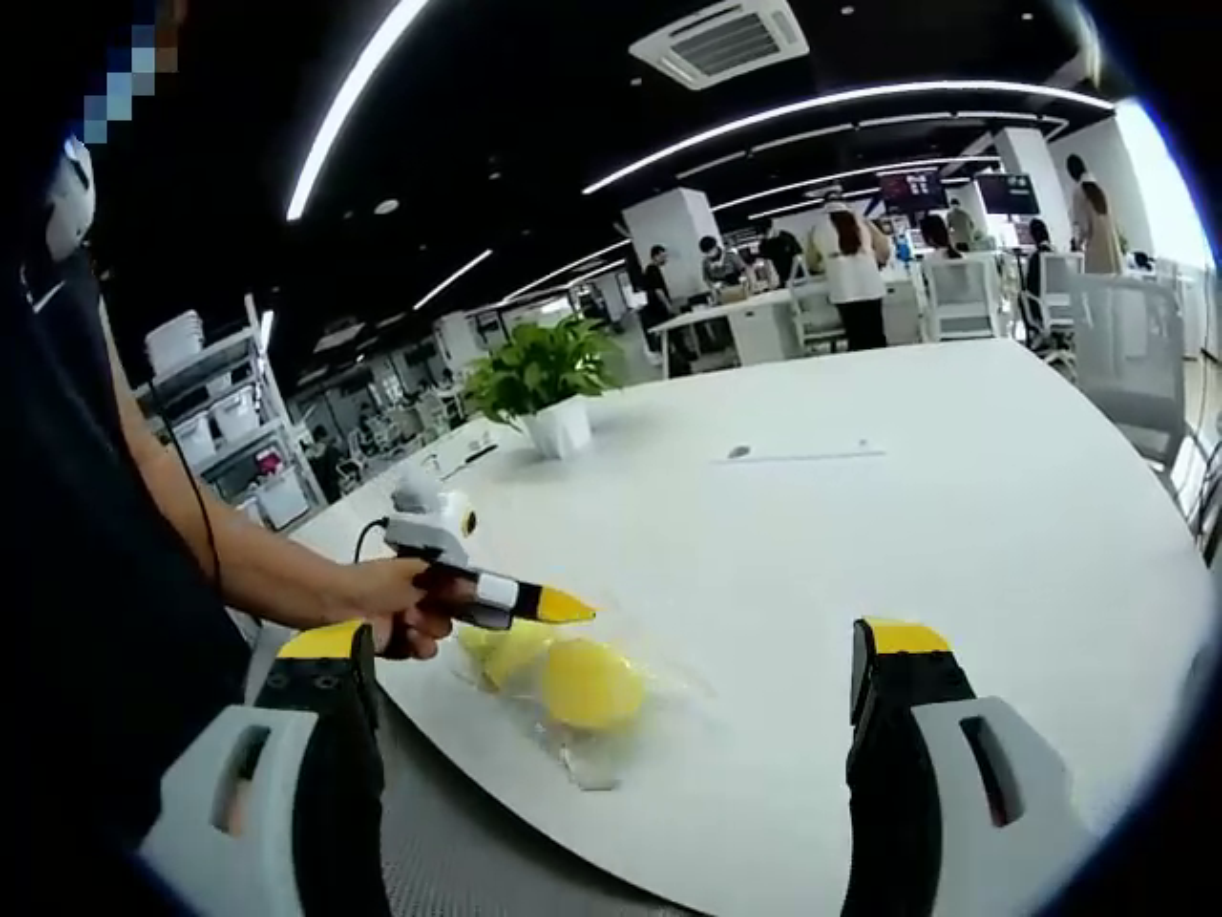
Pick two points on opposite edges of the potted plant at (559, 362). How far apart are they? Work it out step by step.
Real size ≈ 27.4 cm
Opposite edges: (521, 420), (586, 322)
Apparent size = √((586 - 521)² + (420 - 322)²) = 118 px
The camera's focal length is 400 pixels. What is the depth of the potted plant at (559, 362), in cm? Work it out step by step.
Depth = focal length × real size / apparent size = 400 × 27.4 / 118 = 92.9 cm
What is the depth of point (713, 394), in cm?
101.4
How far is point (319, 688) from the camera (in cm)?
6.1
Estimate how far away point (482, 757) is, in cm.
26.2
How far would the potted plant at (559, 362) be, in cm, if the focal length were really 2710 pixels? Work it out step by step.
Depth = focal length × real size / apparent size = 2710 × 27.4 / 118 = 629.3 cm
